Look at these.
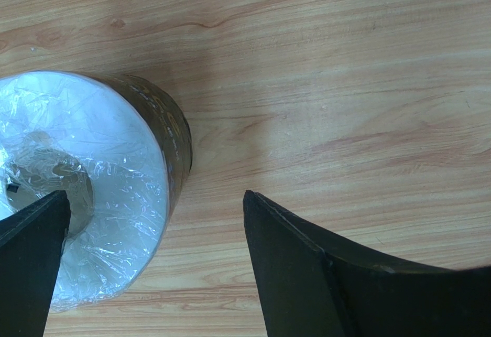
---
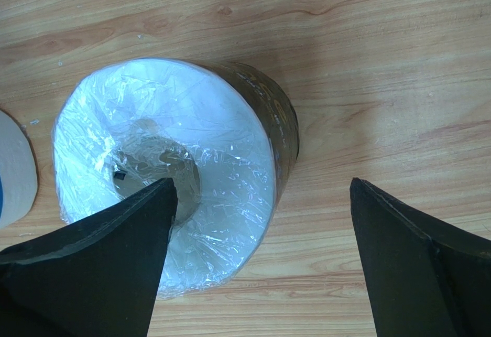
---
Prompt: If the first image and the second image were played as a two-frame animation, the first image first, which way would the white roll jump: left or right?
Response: Right

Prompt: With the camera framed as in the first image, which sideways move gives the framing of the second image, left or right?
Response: Left

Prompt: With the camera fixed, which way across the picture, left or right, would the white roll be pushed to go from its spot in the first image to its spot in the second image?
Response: Right

